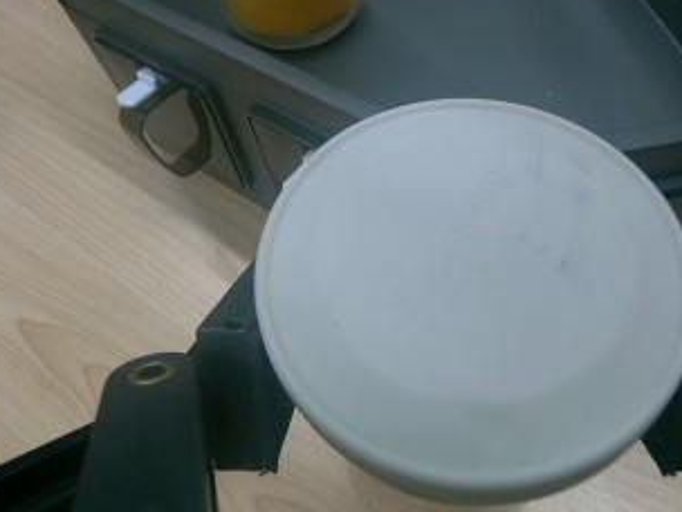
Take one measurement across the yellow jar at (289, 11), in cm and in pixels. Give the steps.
Real size ≈ 5.4 cm
Edges: (225, 11), (355, 11)
Size in the image = 355 − 225 = 130 px
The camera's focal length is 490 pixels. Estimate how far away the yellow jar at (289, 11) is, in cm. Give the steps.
Distance = focal length × real size ÷ size in the image = 490 × 5.4 ÷ 130 = 20.4 cm
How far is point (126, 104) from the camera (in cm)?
22.1
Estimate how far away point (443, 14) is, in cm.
22.3
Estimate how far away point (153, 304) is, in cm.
27.1
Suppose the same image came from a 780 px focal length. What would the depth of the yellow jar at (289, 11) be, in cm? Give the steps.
Distance = focal length × real size ÷ size in the image = 780 × 5.4 ÷ 130 = 32.4 cm
